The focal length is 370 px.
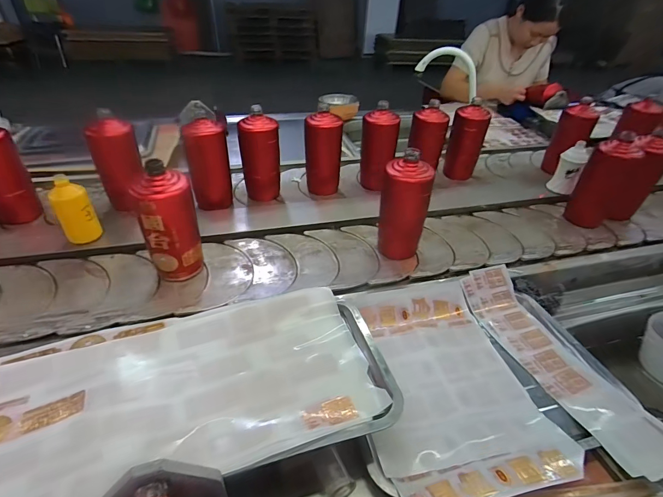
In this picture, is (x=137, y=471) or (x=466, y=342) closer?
(x=137, y=471)

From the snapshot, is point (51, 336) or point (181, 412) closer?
point (181, 412)

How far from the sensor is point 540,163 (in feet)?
3.354

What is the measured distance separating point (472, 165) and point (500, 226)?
8.14 inches

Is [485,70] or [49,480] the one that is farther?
[485,70]

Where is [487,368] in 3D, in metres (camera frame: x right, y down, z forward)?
(0.221, 0.170, 0.518)

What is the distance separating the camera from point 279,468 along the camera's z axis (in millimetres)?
403

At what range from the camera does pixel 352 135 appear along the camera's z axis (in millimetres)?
1239

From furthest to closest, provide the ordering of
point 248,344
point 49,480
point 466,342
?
point 466,342 → point 248,344 → point 49,480

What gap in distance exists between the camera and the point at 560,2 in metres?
1.178

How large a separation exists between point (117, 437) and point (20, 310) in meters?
0.324

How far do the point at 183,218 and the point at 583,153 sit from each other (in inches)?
31.98

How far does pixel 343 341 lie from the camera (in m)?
0.489

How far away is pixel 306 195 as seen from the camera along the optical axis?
872 mm

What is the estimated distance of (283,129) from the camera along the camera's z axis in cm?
119.0

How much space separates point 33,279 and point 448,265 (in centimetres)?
69.8

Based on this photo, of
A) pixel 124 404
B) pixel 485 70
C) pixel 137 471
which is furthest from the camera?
pixel 485 70

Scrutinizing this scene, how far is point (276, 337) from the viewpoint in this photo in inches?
18.93

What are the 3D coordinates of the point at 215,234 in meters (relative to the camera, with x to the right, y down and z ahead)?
(-0.225, -0.027, 0.709)

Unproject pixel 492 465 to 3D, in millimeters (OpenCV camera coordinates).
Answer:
(173, 232, 391)

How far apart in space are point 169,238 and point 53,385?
22.6 cm

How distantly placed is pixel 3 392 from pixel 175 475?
263 millimetres

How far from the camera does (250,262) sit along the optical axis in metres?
0.653
